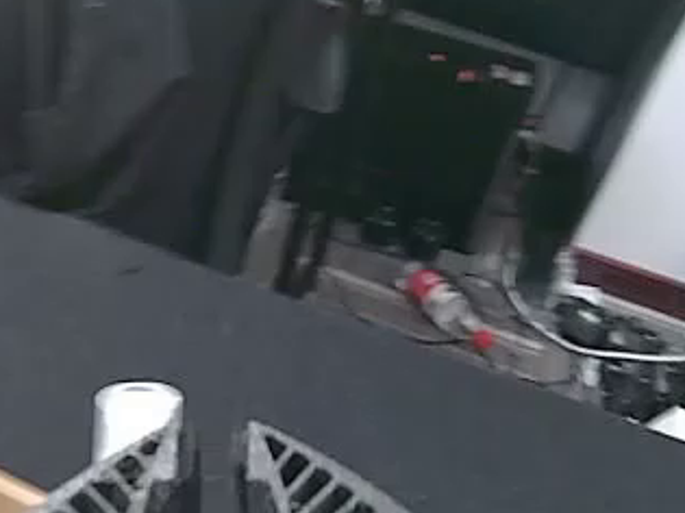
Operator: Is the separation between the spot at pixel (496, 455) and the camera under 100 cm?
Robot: yes
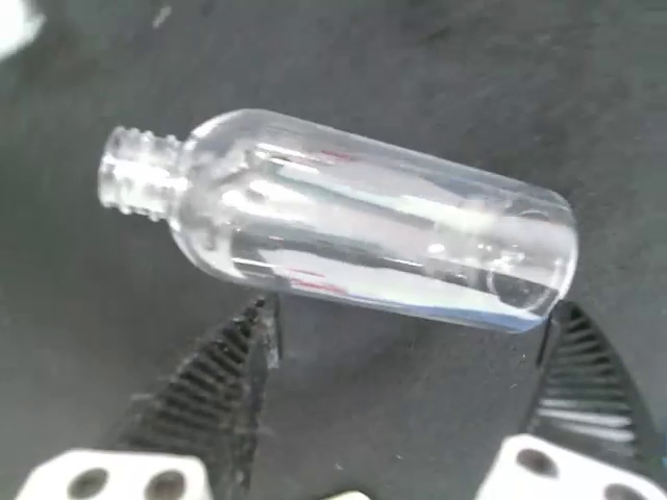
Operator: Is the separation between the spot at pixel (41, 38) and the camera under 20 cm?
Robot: yes
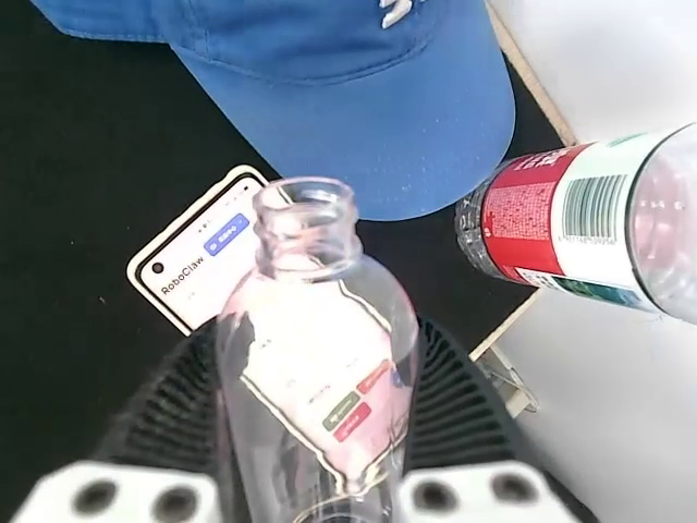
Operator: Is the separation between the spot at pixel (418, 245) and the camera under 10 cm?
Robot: no
